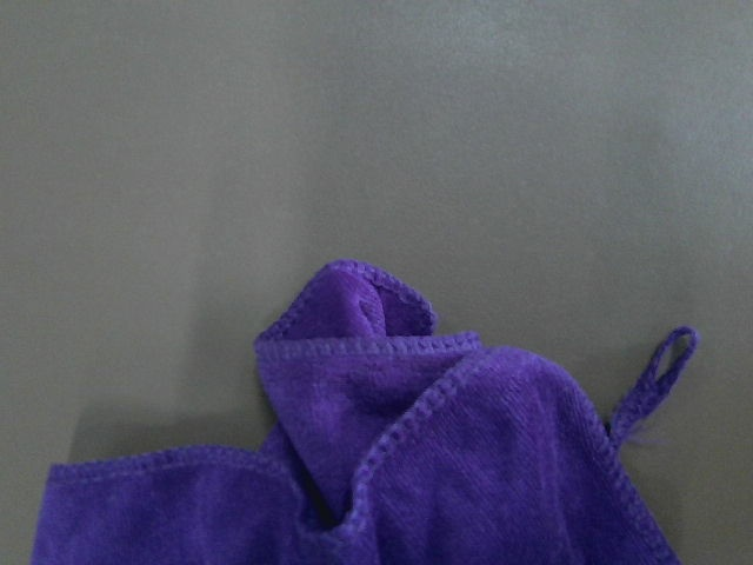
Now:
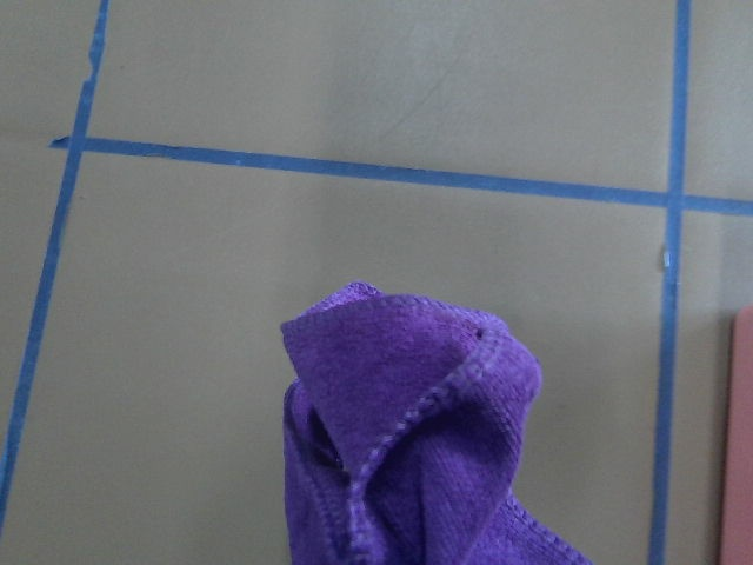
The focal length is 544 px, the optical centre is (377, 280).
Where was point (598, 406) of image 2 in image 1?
out of view
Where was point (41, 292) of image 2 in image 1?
out of view
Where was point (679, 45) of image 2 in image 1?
out of view
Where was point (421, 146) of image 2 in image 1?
out of view
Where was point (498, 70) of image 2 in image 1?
out of view
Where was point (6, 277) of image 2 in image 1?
out of view
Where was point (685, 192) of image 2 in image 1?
out of view
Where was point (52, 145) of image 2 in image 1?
out of view
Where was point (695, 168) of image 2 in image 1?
out of view
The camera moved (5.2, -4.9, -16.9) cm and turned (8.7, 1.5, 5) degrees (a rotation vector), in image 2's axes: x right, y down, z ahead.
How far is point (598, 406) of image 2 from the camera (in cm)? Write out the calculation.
Same point in image 1: out of view, so can't triangulate
Depth by eye ≈ 33.7 cm
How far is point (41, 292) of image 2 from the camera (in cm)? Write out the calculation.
Same point in image 1: out of view, so can't triangulate
Depth by eye ≈ 35.7 cm
